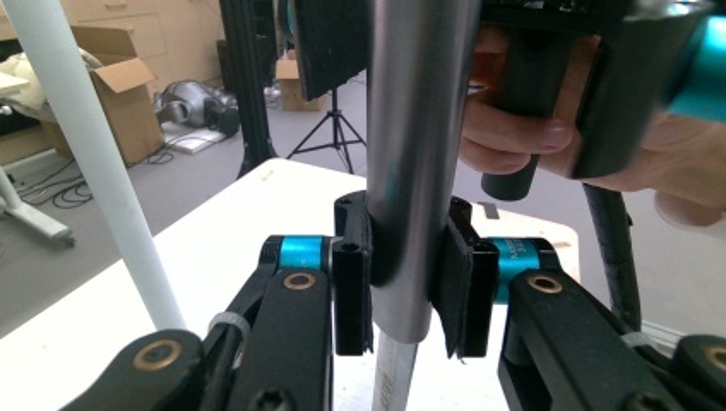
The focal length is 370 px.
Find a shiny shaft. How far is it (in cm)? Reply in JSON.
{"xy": [425, 29], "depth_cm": 5.8}
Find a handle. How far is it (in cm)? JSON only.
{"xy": [538, 55], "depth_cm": 13.9}
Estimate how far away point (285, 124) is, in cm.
261.5
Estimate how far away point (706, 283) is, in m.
1.410
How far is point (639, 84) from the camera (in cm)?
10.6
